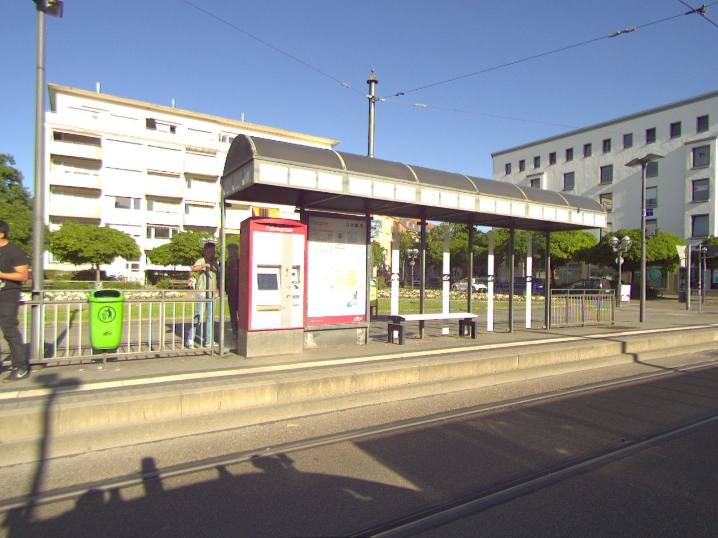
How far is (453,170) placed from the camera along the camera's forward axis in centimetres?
777

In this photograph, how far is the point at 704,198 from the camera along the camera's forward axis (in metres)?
42.0

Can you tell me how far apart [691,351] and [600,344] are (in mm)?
2642

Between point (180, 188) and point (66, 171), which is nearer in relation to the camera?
point (66, 171)

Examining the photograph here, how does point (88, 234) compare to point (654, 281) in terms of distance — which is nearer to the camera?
point (88, 234)

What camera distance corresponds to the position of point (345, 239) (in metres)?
7.58

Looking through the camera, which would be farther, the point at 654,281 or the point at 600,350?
the point at 654,281

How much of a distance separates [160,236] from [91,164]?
30.5 feet

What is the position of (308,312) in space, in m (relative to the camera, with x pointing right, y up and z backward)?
(-0.83, -0.69, -7.18)

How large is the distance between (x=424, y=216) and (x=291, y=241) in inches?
125

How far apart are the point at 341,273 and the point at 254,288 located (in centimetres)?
179

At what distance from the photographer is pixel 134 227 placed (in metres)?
45.1

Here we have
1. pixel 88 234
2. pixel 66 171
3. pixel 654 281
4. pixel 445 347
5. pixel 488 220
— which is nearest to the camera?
pixel 445 347

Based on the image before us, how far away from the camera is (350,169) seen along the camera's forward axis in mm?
6120

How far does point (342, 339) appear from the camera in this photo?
24.9 ft

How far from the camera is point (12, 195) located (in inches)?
2589

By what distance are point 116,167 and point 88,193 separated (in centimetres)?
372

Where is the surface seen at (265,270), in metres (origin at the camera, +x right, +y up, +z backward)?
(-1.36, -0.02, -6.36)

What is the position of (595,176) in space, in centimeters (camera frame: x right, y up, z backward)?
(2605, 981, -5033)

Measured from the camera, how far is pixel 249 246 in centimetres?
617

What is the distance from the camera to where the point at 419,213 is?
28.2 ft

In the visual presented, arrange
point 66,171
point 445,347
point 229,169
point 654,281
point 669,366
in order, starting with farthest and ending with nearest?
point 654,281 → point 66,171 → point 669,366 → point 445,347 → point 229,169

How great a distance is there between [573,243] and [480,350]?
3935cm
